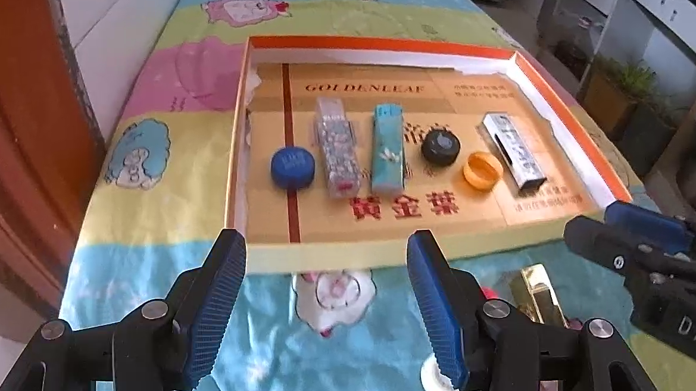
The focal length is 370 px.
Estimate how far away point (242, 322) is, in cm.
17.4
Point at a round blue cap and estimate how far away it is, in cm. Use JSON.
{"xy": [291, 167], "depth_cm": 23.9}
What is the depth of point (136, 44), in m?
0.36
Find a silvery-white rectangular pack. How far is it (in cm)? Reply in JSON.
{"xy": [513, 152], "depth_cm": 27.3}
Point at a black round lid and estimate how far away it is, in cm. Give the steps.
Pixel: (440, 146)
Opposite edges: (425, 133), (454, 162)
Size in the image = sqrt((454 - 425)**2 + (162 - 133)**2) = 41 px
Real size ~ 3.1 cm
Depth = focal length * real size / size in the image = 370 * 3.1 / 41 = 28.0 cm
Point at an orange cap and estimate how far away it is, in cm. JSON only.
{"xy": [481, 169], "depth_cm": 26.7}
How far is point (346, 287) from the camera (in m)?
0.20
